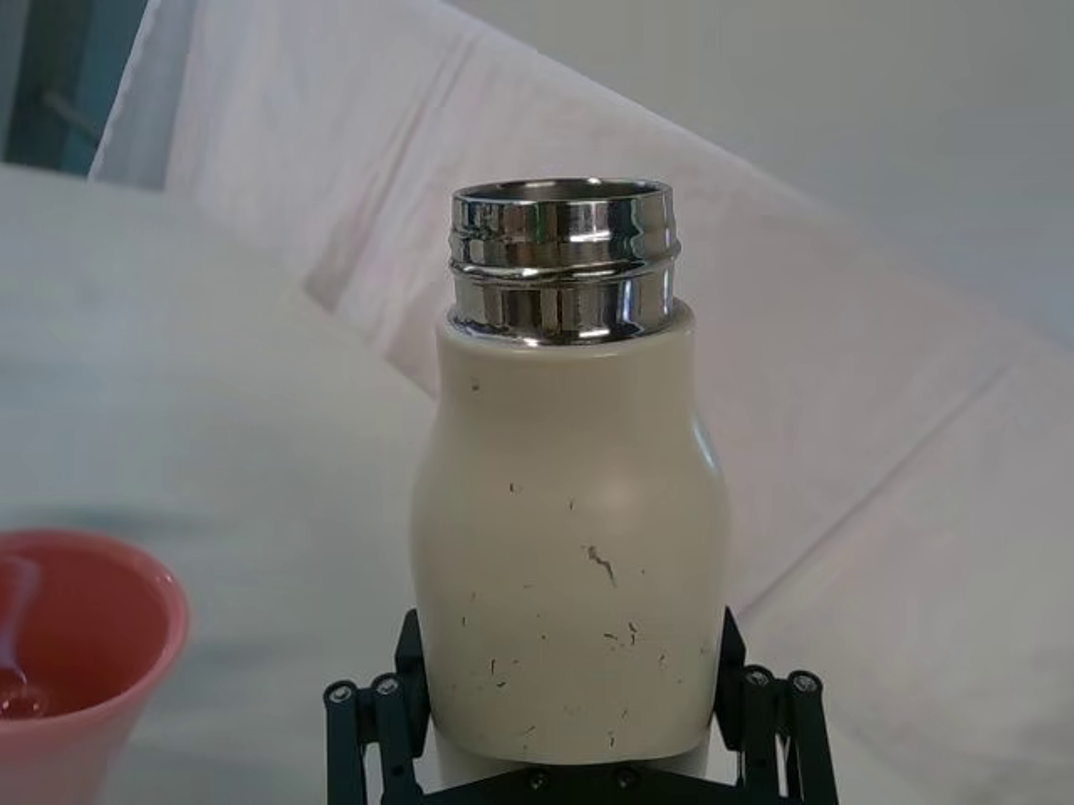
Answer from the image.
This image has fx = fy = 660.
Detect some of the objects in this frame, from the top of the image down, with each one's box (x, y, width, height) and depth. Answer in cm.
- white cloth sheet: [166, 0, 908, 805], 48.9 cm
- pink plastic cup: [0, 530, 188, 275], 20.9 cm

